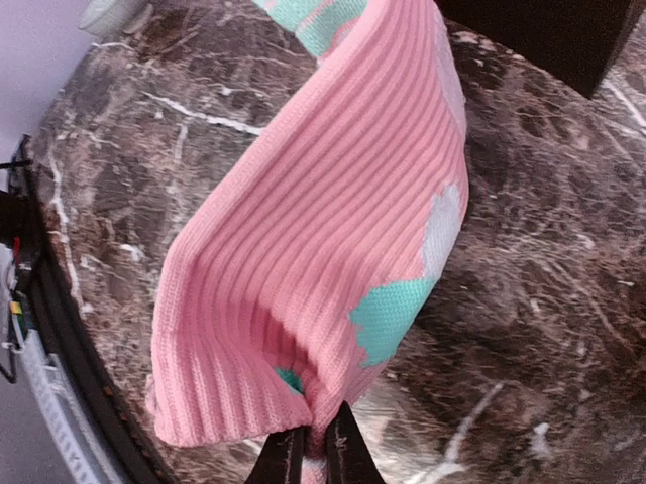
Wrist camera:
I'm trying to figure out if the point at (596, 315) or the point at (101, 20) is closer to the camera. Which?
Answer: the point at (596, 315)
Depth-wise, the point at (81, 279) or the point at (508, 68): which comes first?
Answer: the point at (508, 68)
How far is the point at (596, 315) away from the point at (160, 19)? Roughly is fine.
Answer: 463 millimeters
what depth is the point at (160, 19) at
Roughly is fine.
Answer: 314 millimeters
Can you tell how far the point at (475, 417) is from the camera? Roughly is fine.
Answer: 129 millimeters
